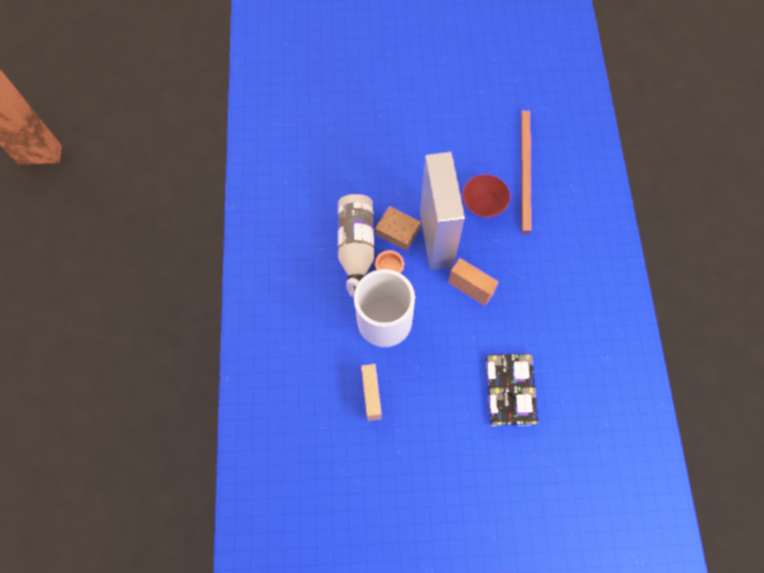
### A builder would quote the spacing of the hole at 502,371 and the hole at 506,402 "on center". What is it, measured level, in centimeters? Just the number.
5

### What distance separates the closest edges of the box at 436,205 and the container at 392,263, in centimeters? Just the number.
4

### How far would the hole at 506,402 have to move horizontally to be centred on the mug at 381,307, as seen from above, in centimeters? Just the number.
24

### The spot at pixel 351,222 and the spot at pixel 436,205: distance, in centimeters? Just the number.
19

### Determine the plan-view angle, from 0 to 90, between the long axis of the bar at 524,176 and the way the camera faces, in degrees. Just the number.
5

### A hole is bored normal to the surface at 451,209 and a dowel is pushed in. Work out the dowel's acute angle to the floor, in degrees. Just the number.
90

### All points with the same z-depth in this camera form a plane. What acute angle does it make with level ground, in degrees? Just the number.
21

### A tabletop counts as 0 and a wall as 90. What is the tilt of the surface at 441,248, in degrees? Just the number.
90

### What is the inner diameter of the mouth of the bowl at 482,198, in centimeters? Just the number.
8

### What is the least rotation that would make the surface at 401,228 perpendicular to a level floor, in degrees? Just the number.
90

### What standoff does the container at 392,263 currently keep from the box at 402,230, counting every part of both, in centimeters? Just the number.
2

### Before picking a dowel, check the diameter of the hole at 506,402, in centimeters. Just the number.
4

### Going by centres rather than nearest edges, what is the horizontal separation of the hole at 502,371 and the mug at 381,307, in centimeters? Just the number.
21

